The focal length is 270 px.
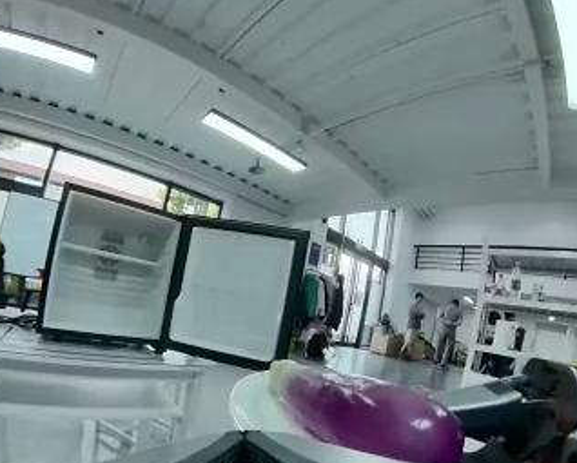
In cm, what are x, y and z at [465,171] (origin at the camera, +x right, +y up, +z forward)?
(212.5, 78.8, 320.2)

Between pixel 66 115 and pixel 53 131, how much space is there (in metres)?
0.268

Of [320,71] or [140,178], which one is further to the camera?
[140,178]

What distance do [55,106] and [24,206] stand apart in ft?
4.454

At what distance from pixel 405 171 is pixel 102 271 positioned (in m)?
3.573

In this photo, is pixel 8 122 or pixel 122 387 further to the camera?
pixel 8 122

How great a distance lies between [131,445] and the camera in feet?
3.655

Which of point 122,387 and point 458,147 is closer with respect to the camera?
point 122,387

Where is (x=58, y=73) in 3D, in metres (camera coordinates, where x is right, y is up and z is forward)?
(-2.232, 1.812, 2.182)

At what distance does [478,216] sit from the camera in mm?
4259

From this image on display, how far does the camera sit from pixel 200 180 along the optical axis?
4.219 metres

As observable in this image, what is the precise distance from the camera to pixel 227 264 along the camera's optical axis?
0.872 metres

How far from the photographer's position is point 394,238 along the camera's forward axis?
16.341ft

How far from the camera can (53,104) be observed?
2641 mm

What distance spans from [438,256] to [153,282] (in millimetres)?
4712

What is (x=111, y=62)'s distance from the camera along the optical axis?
2162mm

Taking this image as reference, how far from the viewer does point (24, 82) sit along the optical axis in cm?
218.6

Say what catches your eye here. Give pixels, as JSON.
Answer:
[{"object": "eggplant", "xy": [374, 414]}]
